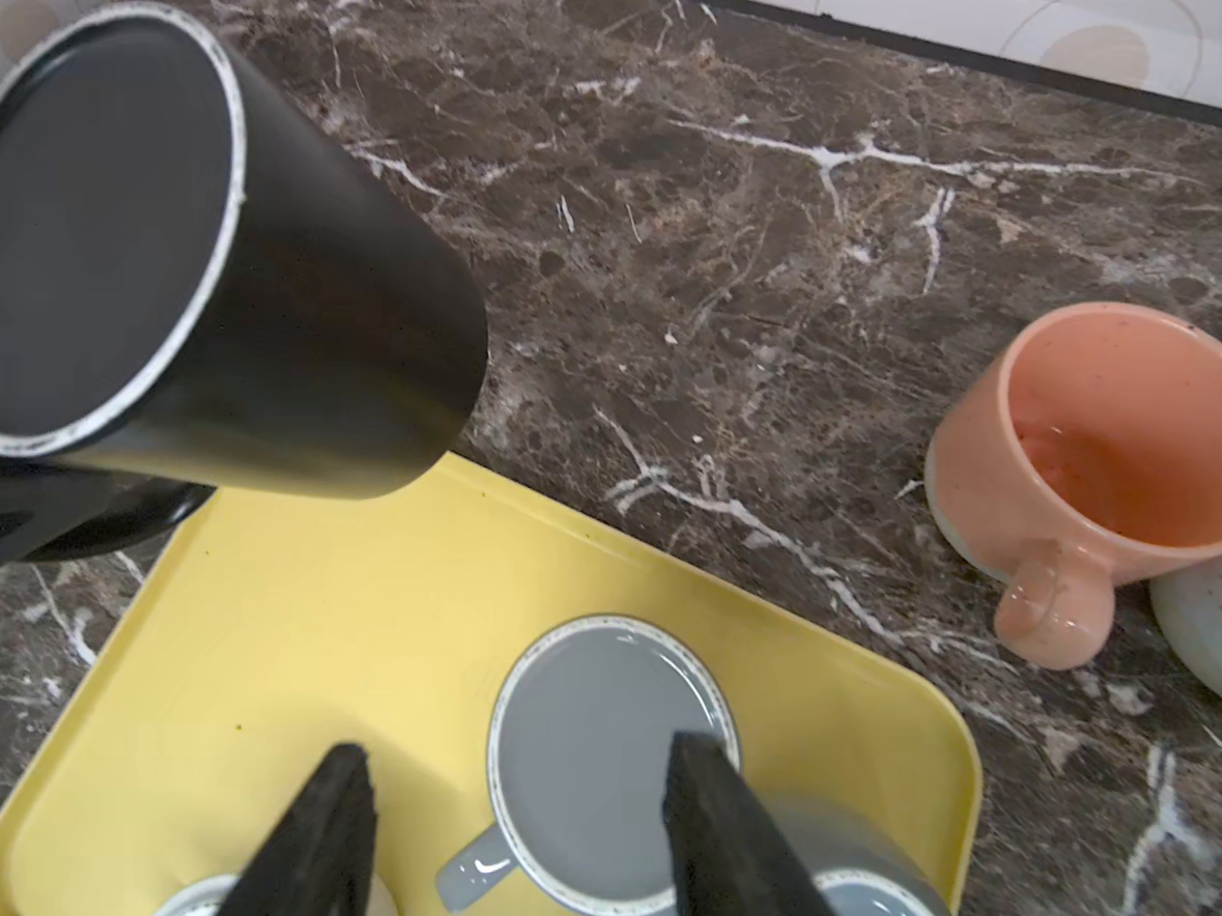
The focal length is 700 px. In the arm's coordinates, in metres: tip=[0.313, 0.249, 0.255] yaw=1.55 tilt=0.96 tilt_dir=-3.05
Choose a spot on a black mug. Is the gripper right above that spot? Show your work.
Black mug: pixel (194, 308)
Going straight down, the gripper lands at: (583, 770)
Gap right in the image ≈ -0.046 m
Gap up in the image ≈ 0.059 m
Image right, in the arm's axes = (cos(yaw), sin(yaw)) = (cos(1.55), sin(1.55)) = (0.021, 1.000)
Image up, in the arm's axes = (-sin(yaw), cos(yaw)) = (-1.000, 0.021)
Move = gap right × image right + gap up × image up = -0.046 × (0.021, 1.000) + 0.059 × (-1.000, 0.021) = (-0.060, -0.045) m
Goal = tip + move = (0.313, 0.249) + (-0.060, -0.045) = (0.253, 0.204) m
Distance to move = √((-0.060)² + (-0.045)²) = 0.075 m
Lined up (within 0.02 m)? 0.075 ≥ 0.02, so no
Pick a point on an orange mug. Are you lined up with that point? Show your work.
Orange mug: pixel (1106, 463)
Going straight down, the gripper lands at: (583, 770)
Gap right in the image ≈ 0.232 m
Gap up in the image ≈ 0.113 m
Image right, in the arm's axes = (cos(yaw), sin(yaw)) = (cos(1.55), sin(1.55)) = (0.021, 1.000)
Image up, in the arm's axes = (-sin(yaw), cos(yaw)) = (-1.000, 0.021)
Move = gap right × image right + gap up × image up = 0.232 × (0.021, 1.000) + 0.113 × (-1.000, 0.021) = (-0.108, 0.234) m
Goal = tip + move = (0.313, 0.249) + (-0.108, 0.234) = (0.205, 0.483) m
Distance to move = √((-0.108)² + 0.234²) = 0.258 m
Lined up (within 0.02 m)? 0.258 ≥ 0.02, so no
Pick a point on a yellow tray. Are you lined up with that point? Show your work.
Yellow tray: pixel (318, 623)
Going straight down, the gripper lands at: (583, 770)
Gap right in the image ≈ -0.139 m
Gap up in the image ≈ 0.061 m
Image right, in the arm's axes = (cos(yaw), sin(yaw)) = (cos(1.55), sin(1.55)) = (0.021, 1.000)
Image up, in the arm's axes = (-sin(yaw), cos(yaw)) = (-1.000, 0.021)
Move = gap right × image right + gap up × image up = -0.139 × (0.021, 1.000) + 0.061 × (-1.000, 0.021) = (-0.064, -0.138) m
Goal = tip + move = (0.313, 0.249) + (-0.064, -0.138) = (0.249, 0.111) m
Distance to move = √((-0.064)² + (-0.138)²) = 0.152 m
Lined up (within 0.02 m)? 0.152 ≥ 0.02, so no
